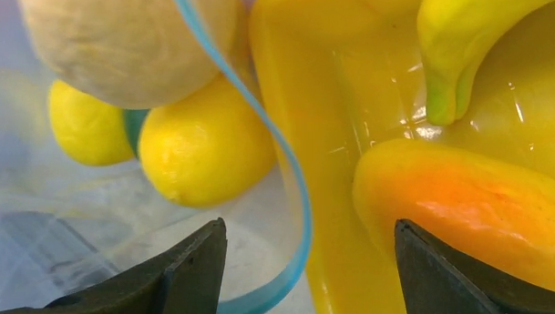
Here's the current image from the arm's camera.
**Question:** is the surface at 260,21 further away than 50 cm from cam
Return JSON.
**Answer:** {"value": false}

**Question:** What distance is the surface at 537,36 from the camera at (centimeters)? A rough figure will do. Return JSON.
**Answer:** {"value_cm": 17}

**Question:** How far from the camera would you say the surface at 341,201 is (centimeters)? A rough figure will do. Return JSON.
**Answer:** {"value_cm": 19}

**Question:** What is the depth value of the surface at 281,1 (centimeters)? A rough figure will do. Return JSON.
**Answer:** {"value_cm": 19}

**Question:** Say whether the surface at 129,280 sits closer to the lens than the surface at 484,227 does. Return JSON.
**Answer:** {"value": true}

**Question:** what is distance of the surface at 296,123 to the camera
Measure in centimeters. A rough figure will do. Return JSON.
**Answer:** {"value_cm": 19}

